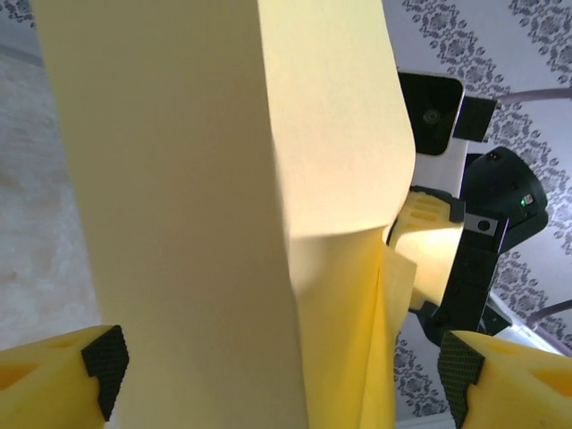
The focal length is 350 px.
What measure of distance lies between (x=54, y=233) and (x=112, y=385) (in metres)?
0.423

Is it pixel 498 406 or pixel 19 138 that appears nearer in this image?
pixel 498 406

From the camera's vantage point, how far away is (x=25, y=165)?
453mm

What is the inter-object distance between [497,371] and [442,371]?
2.4 cm

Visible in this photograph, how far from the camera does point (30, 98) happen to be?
52.8cm

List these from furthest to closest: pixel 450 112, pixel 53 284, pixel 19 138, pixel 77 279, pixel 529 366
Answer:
pixel 19 138 → pixel 77 279 → pixel 53 284 → pixel 450 112 → pixel 529 366

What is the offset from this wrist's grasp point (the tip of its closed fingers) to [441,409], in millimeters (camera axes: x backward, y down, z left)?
(-570, 333, -308)

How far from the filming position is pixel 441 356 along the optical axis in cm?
9.4

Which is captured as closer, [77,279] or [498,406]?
[498,406]

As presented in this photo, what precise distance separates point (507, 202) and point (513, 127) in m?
0.484

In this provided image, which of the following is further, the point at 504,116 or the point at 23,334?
the point at 504,116

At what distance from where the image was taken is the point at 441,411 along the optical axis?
665 millimetres

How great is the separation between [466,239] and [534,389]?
153 millimetres

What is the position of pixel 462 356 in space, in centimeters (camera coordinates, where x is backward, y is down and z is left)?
(-8.3, 3.3, -4.4)

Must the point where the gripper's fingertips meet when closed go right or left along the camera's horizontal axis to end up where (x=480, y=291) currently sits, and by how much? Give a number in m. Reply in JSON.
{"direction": "right", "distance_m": 0.107}

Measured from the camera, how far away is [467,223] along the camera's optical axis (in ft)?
0.664

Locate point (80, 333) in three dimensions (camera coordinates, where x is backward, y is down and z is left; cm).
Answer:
(-8.5, 2.8, 4.8)

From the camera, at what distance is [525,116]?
62.2 centimetres

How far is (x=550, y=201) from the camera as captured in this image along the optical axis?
0.627m

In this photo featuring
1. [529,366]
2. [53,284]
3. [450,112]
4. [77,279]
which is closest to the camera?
[529,366]

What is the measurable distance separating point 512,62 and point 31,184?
2.580 feet

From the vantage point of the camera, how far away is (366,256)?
0.416 ft

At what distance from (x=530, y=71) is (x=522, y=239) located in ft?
1.667

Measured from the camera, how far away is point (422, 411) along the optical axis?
26.59 inches

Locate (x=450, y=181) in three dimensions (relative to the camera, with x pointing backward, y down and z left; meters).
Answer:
(-0.206, -0.021, -0.101)

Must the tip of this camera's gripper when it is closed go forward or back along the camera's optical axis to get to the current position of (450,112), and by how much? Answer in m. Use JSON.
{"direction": "forward", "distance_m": 0.095}

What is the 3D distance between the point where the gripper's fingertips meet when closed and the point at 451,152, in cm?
15.9
